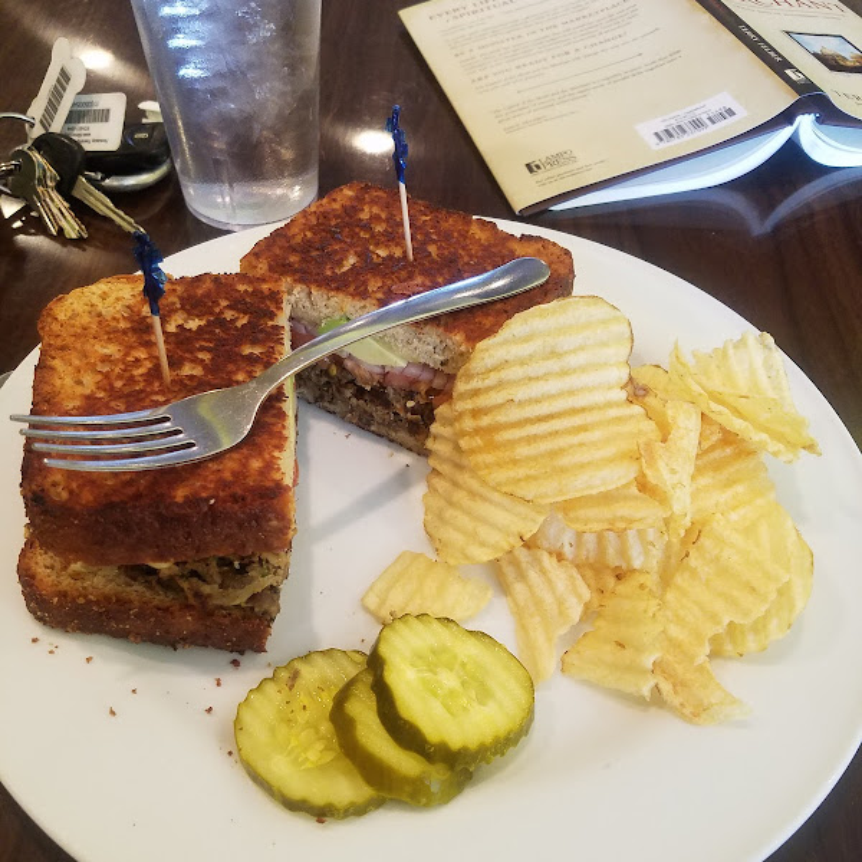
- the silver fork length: 17.2 centimetres
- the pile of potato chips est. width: 13.8 centimetres
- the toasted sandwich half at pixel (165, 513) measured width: 8.7 centimetres
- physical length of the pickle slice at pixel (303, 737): 4.6 centimetres
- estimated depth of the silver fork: 41.6 centimetres
